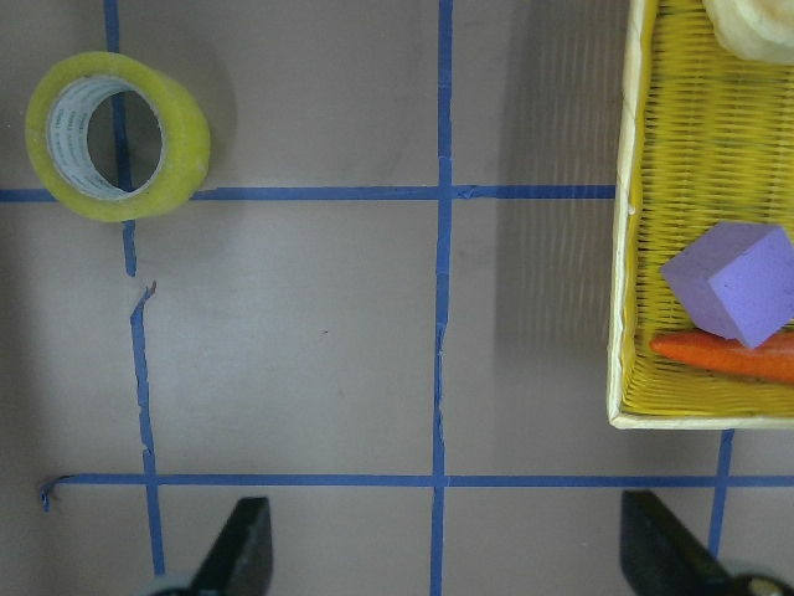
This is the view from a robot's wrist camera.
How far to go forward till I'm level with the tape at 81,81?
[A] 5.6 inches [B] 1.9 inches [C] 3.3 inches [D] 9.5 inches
[D] 9.5 inches
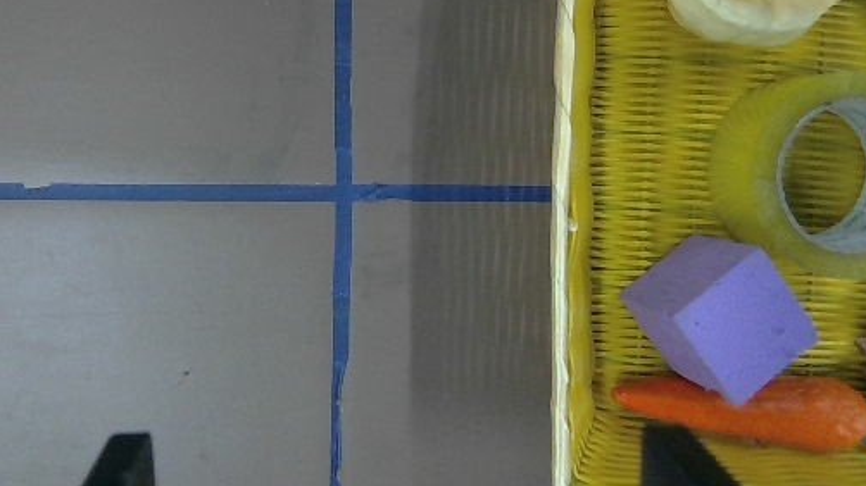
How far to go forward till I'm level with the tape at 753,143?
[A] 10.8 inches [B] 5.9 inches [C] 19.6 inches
[A] 10.8 inches
